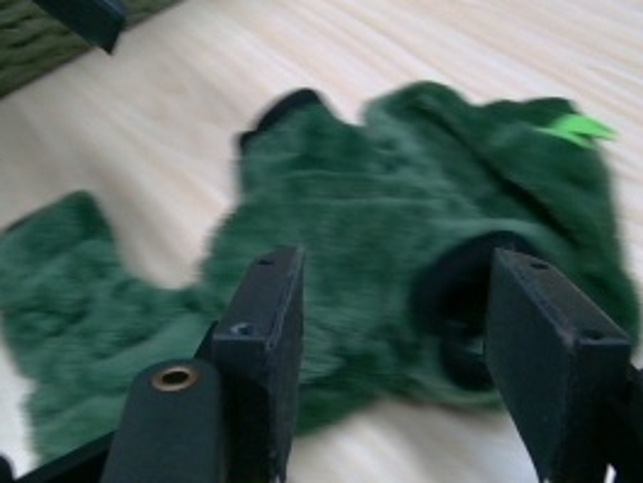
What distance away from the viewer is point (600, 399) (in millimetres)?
68

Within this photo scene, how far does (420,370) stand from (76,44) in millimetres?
296

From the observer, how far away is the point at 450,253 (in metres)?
0.149

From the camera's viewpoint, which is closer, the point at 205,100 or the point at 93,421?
the point at 93,421

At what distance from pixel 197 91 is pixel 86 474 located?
0.271 m

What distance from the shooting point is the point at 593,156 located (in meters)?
0.198

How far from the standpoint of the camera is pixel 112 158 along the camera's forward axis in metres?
0.283

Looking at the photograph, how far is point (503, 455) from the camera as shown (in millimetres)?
177

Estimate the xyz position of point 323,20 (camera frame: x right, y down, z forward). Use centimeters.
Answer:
(0.2, -13.7, 33.0)

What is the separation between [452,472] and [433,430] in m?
0.015

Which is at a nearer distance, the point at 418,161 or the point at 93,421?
the point at 93,421

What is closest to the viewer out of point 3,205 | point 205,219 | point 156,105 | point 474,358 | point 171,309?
point 474,358

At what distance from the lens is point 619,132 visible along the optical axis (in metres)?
0.250

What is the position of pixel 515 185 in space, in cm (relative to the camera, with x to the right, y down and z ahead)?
(7.4, -2.1, 19.8)

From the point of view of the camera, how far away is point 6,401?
0.213m

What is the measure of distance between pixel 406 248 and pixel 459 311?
1.15 inches

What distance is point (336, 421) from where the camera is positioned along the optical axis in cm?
18.9

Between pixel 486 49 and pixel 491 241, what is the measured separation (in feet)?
0.626

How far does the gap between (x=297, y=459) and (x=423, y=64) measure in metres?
0.218

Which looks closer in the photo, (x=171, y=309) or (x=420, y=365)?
(x=420, y=365)

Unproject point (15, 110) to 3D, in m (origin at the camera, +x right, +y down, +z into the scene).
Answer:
(-0.179, -0.077, 0.316)

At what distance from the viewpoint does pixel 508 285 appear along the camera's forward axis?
88 mm

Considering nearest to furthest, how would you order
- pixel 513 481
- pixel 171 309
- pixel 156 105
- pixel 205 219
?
pixel 513 481, pixel 171 309, pixel 205 219, pixel 156 105
